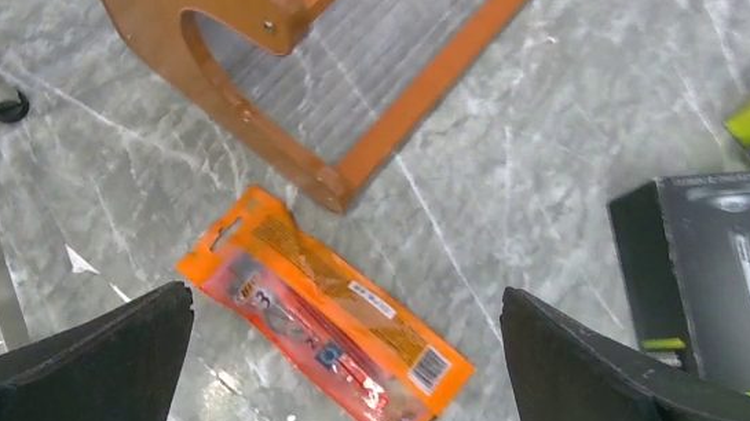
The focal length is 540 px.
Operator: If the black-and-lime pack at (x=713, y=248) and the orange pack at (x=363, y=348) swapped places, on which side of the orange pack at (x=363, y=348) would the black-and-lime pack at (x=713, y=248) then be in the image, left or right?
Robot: Left
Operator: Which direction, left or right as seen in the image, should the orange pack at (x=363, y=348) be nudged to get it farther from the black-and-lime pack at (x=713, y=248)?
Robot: Left
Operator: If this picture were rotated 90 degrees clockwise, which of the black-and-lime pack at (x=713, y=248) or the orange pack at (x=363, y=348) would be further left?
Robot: The orange pack
